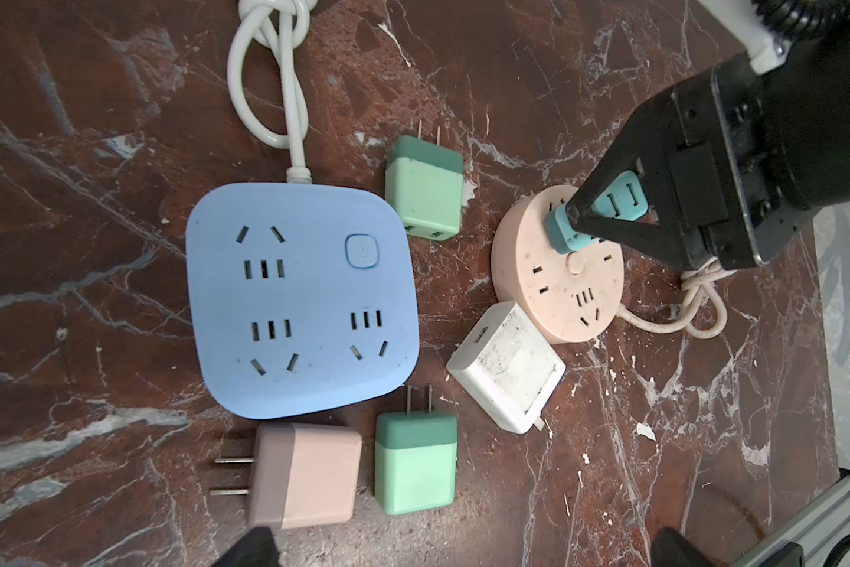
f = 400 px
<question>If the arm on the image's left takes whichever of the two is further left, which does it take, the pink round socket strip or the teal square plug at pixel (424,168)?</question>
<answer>the teal square plug</answer>
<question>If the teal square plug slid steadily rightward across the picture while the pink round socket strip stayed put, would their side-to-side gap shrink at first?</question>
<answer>yes</answer>
